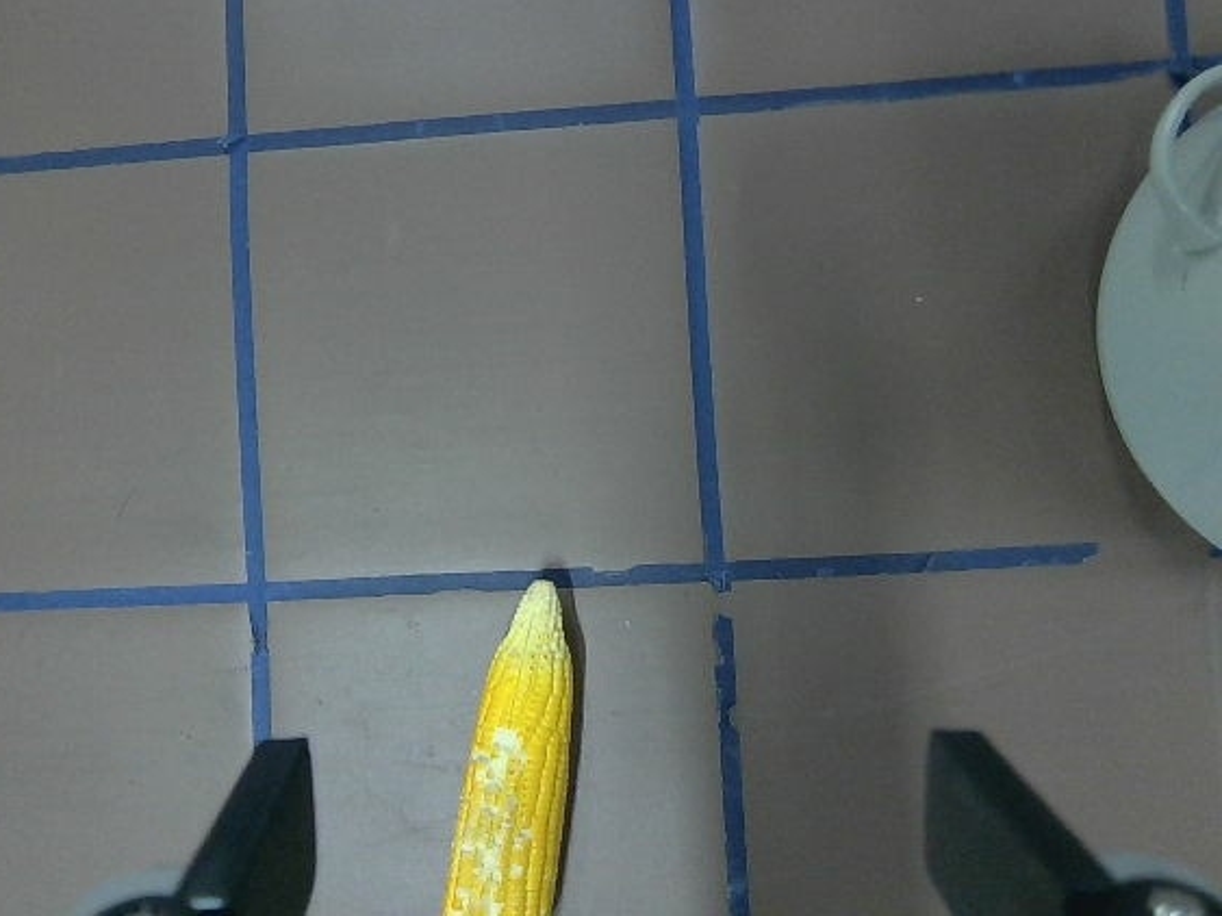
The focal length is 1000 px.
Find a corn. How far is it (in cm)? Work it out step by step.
Location: (506, 851)
Opposite edges: (472, 744), (566, 758)
Apparent span = √((566 - 472)² + (758 - 744)²) = 95 px
True span ≈ 4.5 cm
Depth = focal length × true span / apparent span = 1000 × 4.5 / 95 = 47.4 cm
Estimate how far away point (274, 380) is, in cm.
53.1
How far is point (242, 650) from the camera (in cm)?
52.5
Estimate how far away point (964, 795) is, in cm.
13.2
